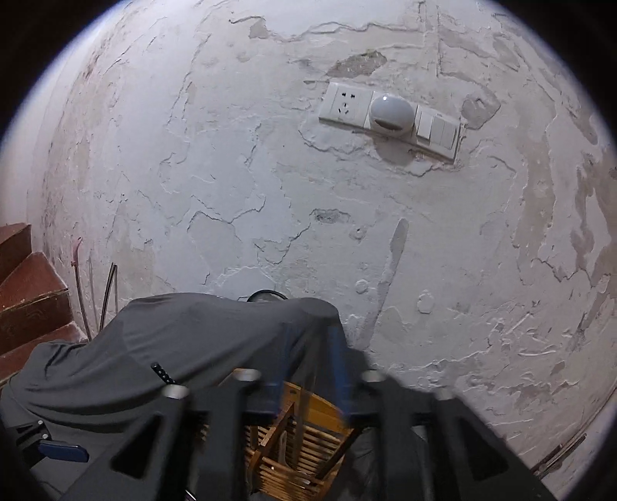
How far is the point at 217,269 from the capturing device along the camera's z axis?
48.3 centimetres

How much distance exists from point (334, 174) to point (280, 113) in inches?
6.65

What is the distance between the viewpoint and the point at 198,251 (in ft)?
1.598

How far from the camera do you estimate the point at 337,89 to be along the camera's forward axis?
346 mm

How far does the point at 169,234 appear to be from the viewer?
50.0 cm

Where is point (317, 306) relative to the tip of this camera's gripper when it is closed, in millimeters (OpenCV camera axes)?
(9, 13, 158)

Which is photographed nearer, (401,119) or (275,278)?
(401,119)

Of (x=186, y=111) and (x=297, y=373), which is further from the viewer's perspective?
(x=186, y=111)

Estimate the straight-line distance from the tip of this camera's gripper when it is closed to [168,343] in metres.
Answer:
0.228

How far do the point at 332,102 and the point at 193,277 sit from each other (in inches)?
18.62

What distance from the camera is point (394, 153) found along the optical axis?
1.171 feet

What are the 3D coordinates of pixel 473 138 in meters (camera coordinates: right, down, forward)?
(0.302, -0.236, 0.310)

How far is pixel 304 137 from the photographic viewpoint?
15.24 inches

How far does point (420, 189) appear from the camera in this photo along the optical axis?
0.359 metres

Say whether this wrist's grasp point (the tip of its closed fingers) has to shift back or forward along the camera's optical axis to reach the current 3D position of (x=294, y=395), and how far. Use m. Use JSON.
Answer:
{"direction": "forward", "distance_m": 0.074}

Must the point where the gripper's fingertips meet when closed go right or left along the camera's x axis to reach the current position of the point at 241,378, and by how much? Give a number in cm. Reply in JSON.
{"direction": "left", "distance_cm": 2.6}

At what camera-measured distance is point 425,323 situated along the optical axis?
0.401 m

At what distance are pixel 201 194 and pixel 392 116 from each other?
40.9 cm

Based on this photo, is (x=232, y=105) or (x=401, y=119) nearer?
(x=401, y=119)

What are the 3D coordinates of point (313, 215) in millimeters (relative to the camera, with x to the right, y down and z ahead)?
(7, -90, 413)

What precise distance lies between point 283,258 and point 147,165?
46.9 cm

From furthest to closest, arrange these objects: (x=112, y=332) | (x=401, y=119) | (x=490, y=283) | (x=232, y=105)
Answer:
(x=232, y=105), (x=490, y=283), (x=401, y=119), (x=112, y=332)

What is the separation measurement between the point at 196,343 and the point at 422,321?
1.250 ft

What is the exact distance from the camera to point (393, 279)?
1.316 ft

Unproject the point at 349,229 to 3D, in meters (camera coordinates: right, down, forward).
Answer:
(0.069, -0.063, 0.403)

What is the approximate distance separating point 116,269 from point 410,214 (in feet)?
2.782

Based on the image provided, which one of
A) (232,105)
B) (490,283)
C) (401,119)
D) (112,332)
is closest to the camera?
(112,332)
